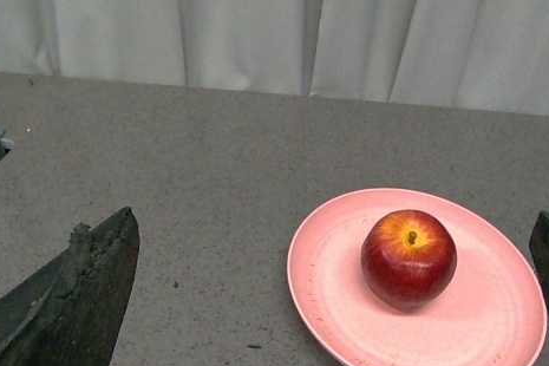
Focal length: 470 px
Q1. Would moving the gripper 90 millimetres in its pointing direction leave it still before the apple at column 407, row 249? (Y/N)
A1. Y

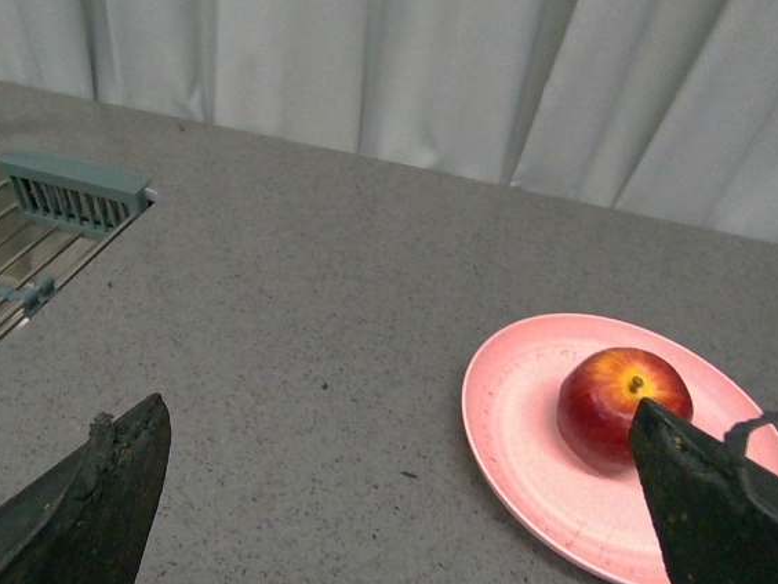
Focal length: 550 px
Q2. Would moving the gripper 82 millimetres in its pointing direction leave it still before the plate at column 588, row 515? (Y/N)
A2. Y

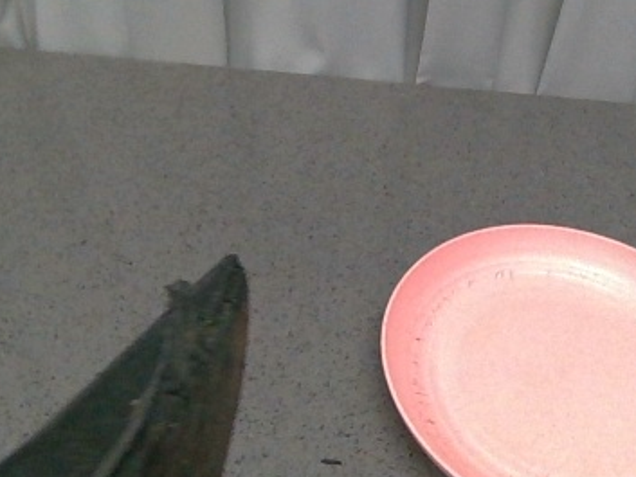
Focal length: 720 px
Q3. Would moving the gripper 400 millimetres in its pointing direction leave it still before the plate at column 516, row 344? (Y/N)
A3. N

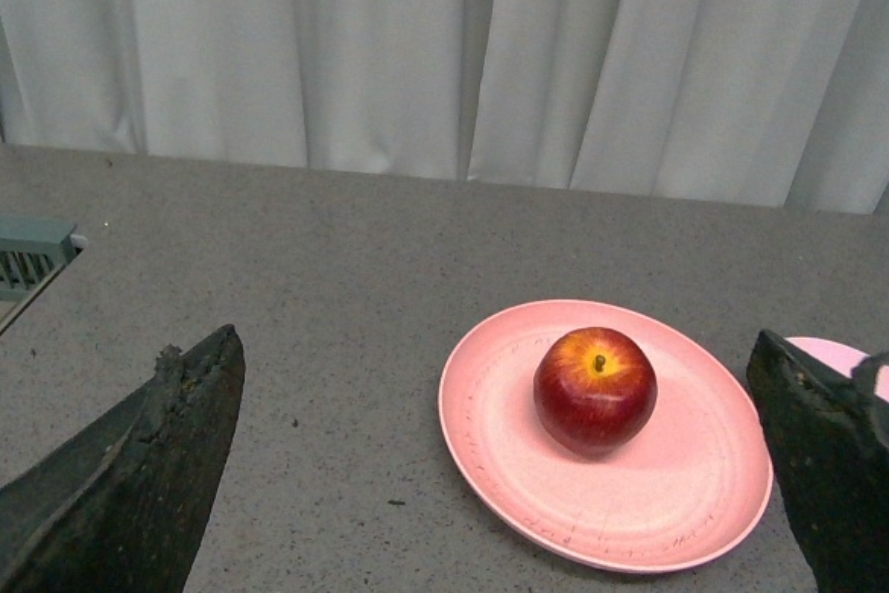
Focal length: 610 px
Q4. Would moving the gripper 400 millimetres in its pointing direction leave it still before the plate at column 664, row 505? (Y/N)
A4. N

